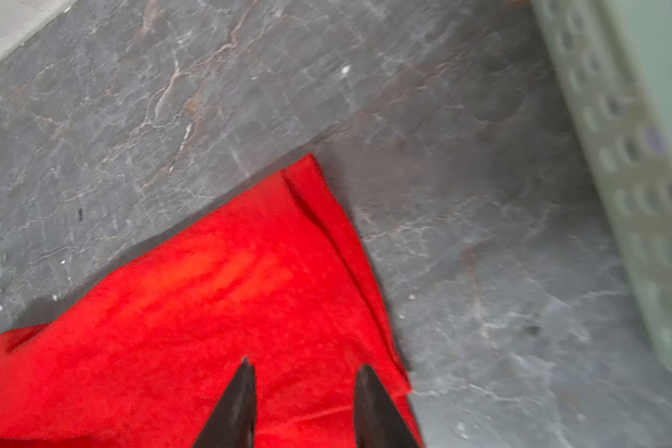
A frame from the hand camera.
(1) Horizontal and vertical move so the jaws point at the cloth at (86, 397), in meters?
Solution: left by 0.147 m, down by 0.131 m
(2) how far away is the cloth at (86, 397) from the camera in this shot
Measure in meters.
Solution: about 0.224 m
